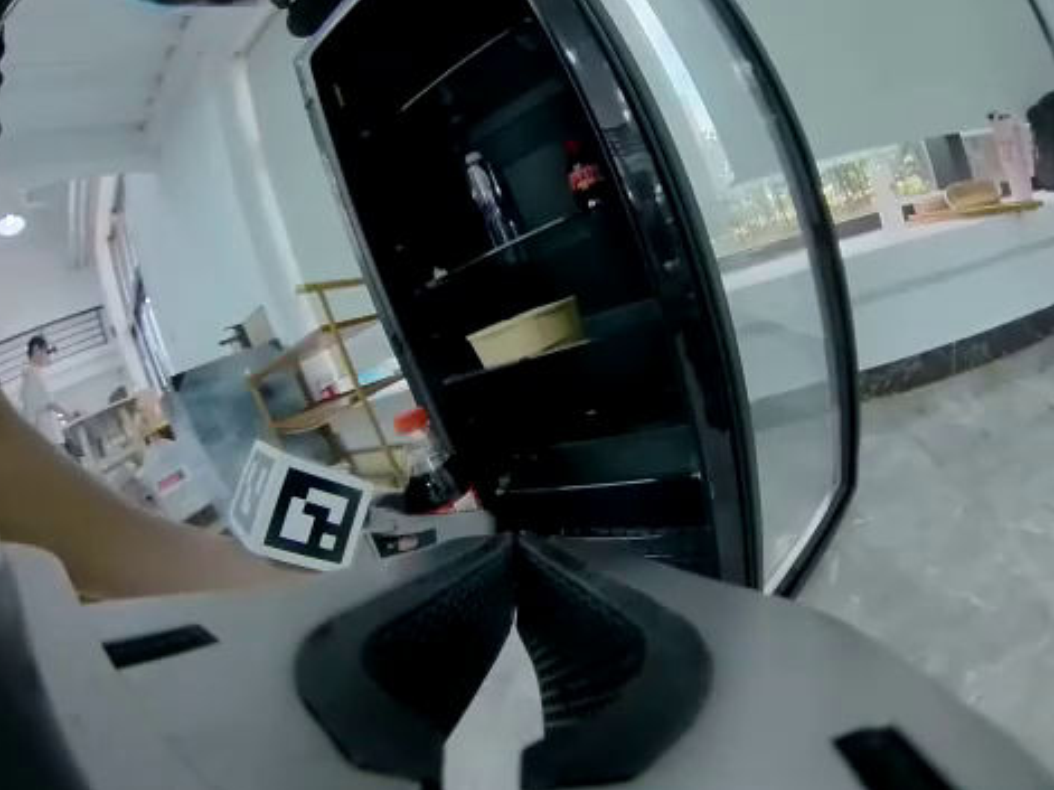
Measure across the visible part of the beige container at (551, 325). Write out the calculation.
True span ~ 14.7 cm
Edge pixels: (476, 351), (578, 317)
Span in the image = sqrt((578 - 476)**2 + (351 - 317)**2) = 108 px
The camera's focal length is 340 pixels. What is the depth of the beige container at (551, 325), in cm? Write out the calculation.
Distance = focal length * true span / span in the image = 340 * 14.7 / 108 = 46.3 cm
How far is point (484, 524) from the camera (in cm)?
26.4
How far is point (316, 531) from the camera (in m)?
0.175
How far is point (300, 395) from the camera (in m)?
1.366
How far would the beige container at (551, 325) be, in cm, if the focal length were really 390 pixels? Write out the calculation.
Distance = focal length * true span / span in the image = 390 * 14.7 / 108 = 53.1 cm
